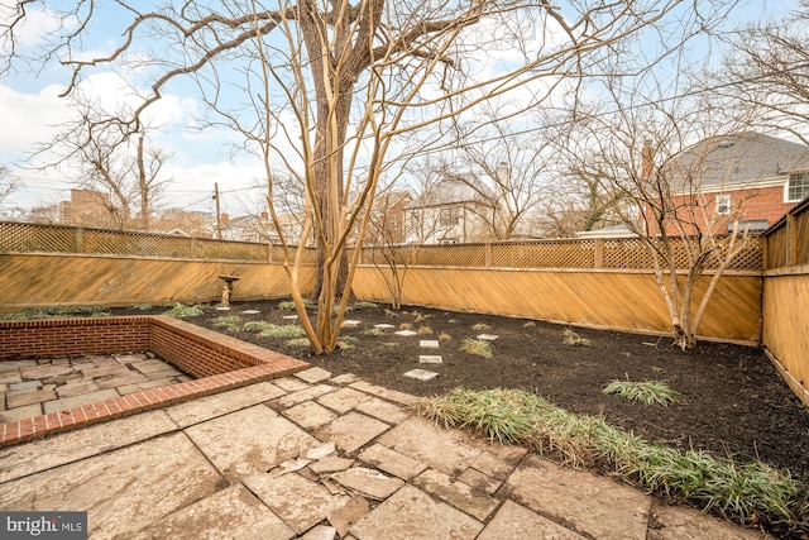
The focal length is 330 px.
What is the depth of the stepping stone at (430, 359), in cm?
350.1
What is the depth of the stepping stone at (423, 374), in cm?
299.0
